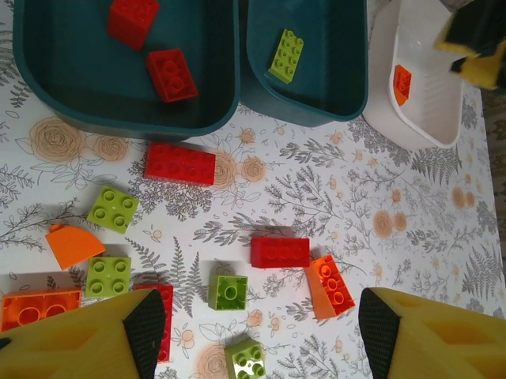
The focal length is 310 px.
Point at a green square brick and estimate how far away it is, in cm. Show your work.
Location: (115, 207)
Opposite edges: (95, 202), (131, 218)
Apparent size = √((131 − 95)² + (218 − 202)²) = 39 px
Physical size ≈ 3.1 cm
Distance = focal length × physical size ÷ apparent size = 310 × 3.1 ÷ 39 = 24.6 cm
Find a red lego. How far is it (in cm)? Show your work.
Location: (171, 75)
Opposite edges: (161, 51), (180, 99)
Apparent size = √((180 − 161)² + (99 − 51)²) = 52 px
Physical size ≈ 4.7 cm
Distance = focal length × physical size ÷ apparent size = 310 × 4.7 ÷ 52 = 28.0 cm
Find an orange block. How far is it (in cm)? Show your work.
Location: (74, 245)
Opposite edges: (67, 226), (83, 260)
Apparent size = √((83 − 67)² + (260 − 226)²) = 38 px
Physical size ≈ 2.8 cm
Distance = focal length × physical size ÷ apparent size = 310 × 2.8 ÷ 38 = 22.8 cm
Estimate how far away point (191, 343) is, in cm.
28.9
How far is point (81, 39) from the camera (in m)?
0.274
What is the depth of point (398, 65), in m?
0.473
